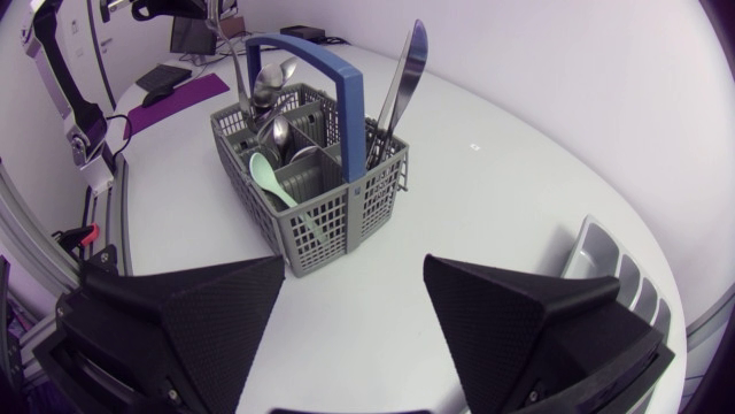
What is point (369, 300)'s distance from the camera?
0.862ft

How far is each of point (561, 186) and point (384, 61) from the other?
688mm

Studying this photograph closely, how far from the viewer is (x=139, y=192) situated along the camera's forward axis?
1.171ft

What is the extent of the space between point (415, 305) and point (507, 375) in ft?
0.76

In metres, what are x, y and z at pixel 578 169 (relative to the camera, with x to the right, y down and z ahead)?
(0.524, -0.058, 0.452)

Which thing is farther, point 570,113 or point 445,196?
point 570,113

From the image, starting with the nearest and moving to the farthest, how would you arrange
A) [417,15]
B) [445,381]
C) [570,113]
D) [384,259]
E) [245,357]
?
[245,357] < [445,381] < [384,259] < [570,113] < [417,15]

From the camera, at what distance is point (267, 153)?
27.0 cm

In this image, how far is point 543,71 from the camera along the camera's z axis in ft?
1.60

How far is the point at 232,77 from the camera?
0.72m

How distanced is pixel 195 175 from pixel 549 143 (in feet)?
2.56

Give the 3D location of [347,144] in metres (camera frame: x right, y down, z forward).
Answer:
(-0.007, -0.036, 0.189)

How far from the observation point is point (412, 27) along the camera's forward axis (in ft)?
2.38

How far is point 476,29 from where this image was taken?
57.1 centimetres

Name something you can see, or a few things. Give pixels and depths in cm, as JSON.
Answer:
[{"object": "pale green spoon", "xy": [263, 170], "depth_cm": 22.2}, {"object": "basket", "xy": [311, 173], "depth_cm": 26.1}]

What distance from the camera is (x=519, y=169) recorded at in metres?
0.43

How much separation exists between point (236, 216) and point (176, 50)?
4.099ft
